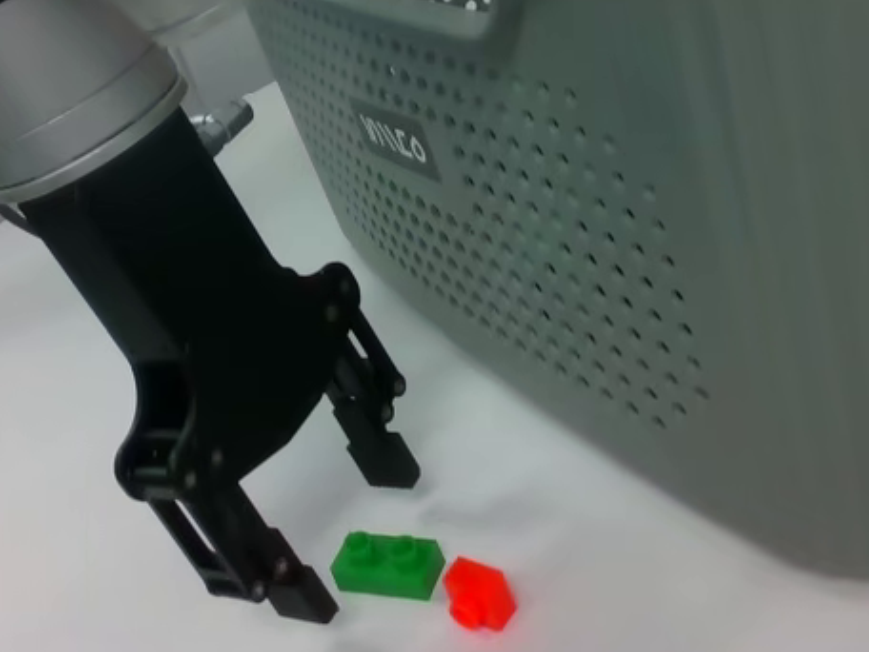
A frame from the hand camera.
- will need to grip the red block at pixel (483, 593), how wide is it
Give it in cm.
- 1.9 cm
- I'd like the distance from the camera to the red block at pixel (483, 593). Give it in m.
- 0.326 m
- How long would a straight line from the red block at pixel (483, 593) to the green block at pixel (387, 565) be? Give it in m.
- 0.036 m
